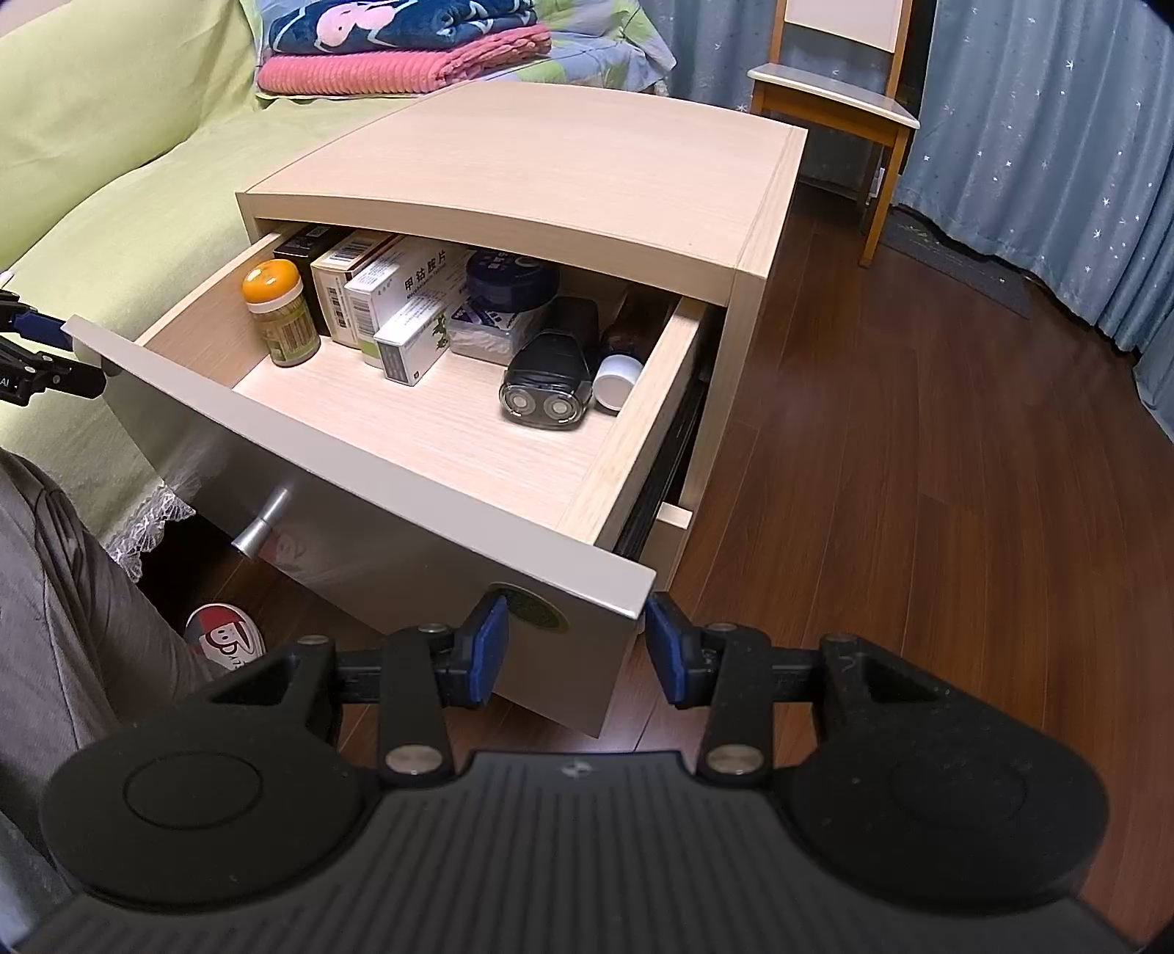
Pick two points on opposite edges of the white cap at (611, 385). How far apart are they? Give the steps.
Actual size ≈ 3.4 cm
Edges: (602, 406), (626, 356)
Size in pixels = √((626 - 602)² + (406 - 356)²) = 55 px
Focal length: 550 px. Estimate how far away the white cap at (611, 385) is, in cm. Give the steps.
Distance = focal length · actual size / size in pixels = 550 · 3.4 / 55 = 34.0 cm
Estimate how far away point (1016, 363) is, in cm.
94.3
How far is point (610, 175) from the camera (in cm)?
30.2
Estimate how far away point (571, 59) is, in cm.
97.4
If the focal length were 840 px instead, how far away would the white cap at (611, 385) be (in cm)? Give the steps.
Distance = focal length · actual size / size in pixels = 840 · 3.4 / 55 = 51.9 cm
